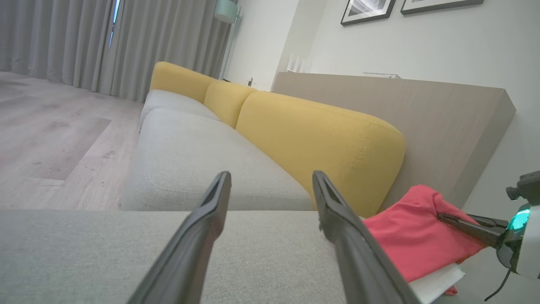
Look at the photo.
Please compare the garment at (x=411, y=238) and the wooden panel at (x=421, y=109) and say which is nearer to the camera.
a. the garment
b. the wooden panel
a.
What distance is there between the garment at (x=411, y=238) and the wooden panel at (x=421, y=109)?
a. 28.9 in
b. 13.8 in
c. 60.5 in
a.
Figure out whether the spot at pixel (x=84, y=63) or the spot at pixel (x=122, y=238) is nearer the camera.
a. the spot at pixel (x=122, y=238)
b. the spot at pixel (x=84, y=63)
a.
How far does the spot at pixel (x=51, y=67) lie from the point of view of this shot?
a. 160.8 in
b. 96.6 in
b.
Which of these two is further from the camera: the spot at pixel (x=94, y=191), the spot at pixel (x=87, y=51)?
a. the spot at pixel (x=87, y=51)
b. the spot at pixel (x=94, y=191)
a.
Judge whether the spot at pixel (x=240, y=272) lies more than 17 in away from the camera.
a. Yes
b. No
b.
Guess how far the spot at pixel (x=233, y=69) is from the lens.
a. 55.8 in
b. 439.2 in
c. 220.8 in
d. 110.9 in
d.
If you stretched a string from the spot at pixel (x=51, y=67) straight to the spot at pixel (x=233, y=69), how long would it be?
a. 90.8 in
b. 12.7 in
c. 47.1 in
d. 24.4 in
a.
